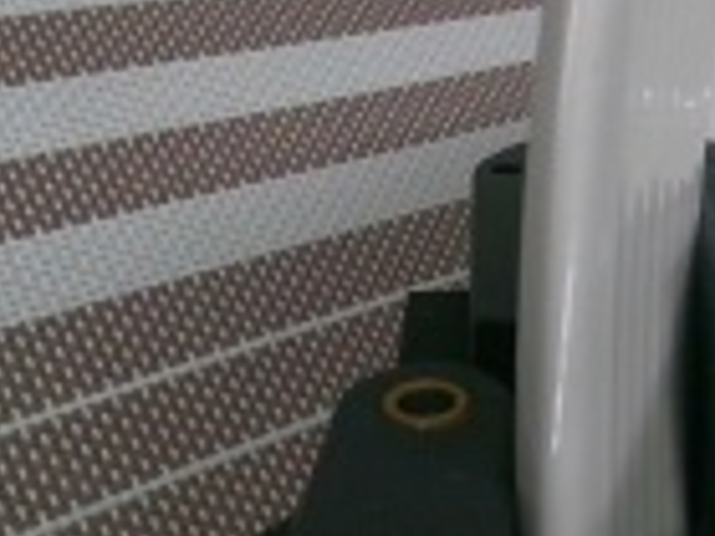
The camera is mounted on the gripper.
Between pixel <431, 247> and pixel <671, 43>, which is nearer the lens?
Pixel <671, 43>.

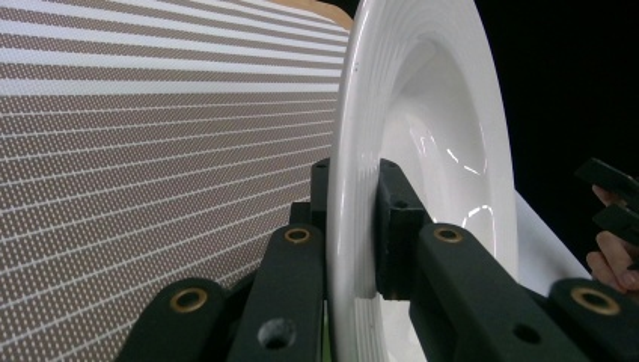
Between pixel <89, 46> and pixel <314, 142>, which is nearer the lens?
Pixel <89, 46>.

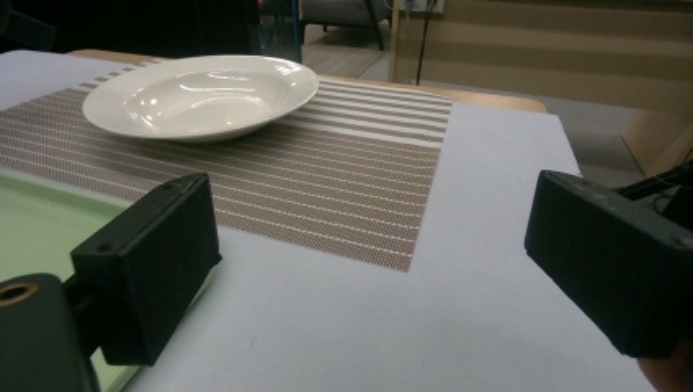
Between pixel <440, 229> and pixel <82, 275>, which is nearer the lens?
Pixel <82, 275>.

